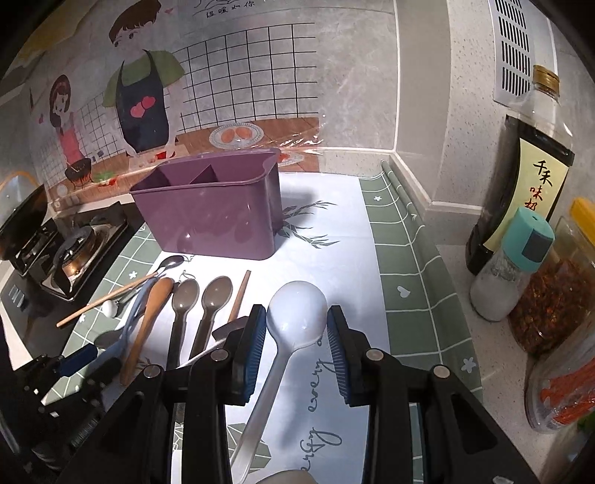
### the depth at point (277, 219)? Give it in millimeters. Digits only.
288

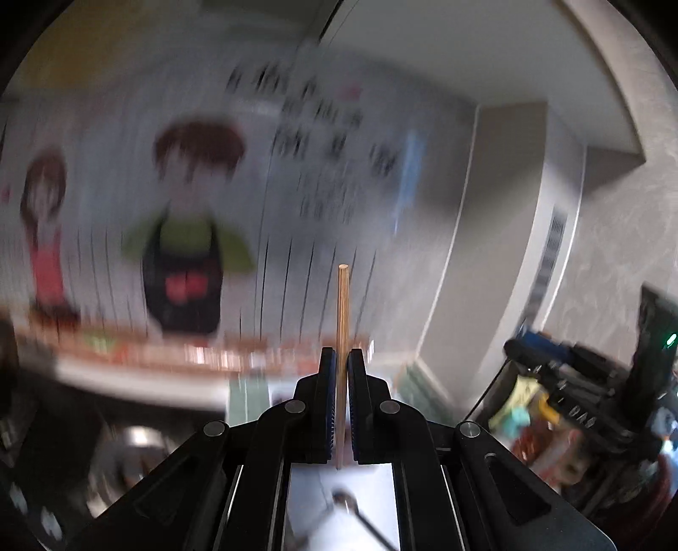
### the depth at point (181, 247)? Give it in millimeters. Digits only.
389

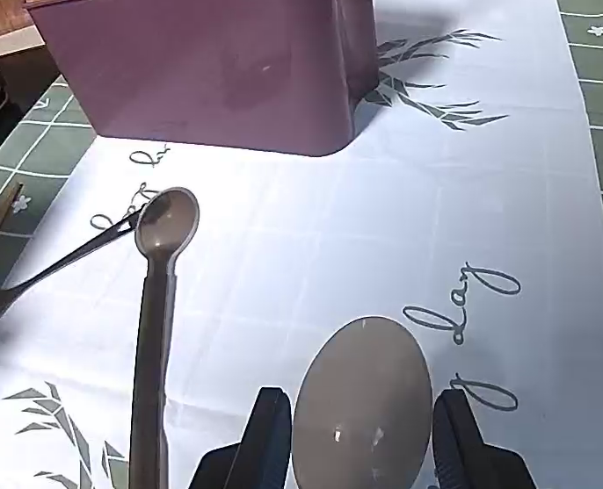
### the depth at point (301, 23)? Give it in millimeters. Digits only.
216

